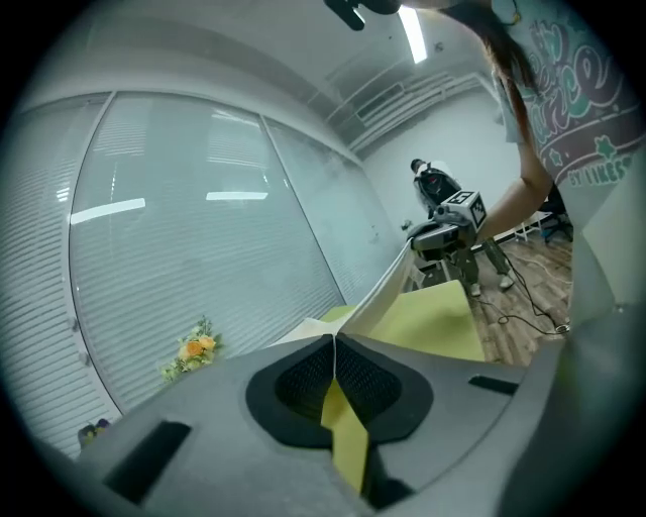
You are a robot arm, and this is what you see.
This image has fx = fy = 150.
The distance between the camera and the spot at pixel (334, 228) comes out to 113.3 cm.
The photo places the spot at pixel (199, 352) at a depth of 27.7 cm.
The Euclidean distance from the spot at pixel (335, 172) to the spot at pixel (386, 226) measures 116.2 cm.
